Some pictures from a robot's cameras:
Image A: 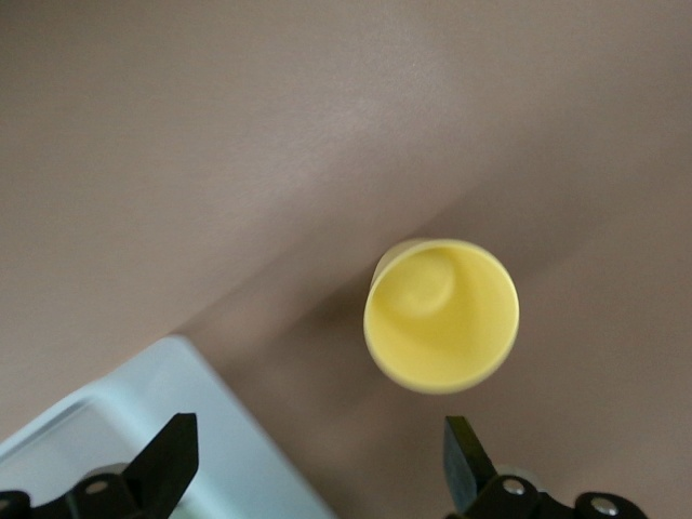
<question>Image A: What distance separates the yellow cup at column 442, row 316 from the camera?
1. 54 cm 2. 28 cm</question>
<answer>2. 28 cm</answer>
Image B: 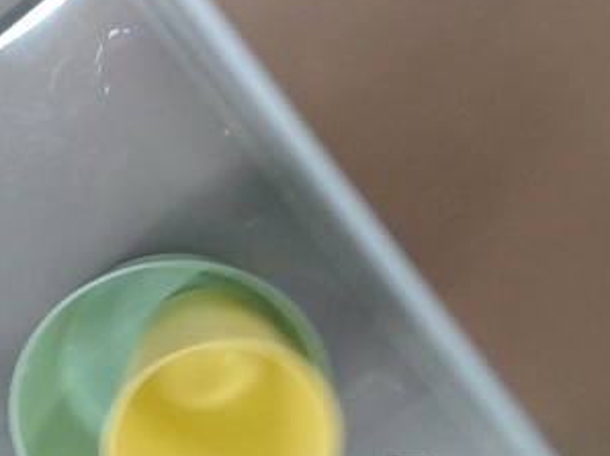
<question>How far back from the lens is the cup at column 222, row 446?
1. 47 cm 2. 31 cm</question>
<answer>2. 31 cm</answer>
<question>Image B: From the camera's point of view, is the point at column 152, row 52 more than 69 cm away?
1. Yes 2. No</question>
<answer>2. No</answer>
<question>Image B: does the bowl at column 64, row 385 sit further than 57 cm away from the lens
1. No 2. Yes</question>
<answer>1. No</answer>
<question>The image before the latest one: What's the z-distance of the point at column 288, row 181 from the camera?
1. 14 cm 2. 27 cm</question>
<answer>2. 27 cm</answer>
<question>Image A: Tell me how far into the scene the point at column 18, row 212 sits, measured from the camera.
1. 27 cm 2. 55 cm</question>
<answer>1. 27 cm</answer>
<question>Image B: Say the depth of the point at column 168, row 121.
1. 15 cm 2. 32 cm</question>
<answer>2. 32 cm</answer>
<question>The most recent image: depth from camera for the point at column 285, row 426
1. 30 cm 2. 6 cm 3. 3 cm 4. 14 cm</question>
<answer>1. 30 cm</answer>
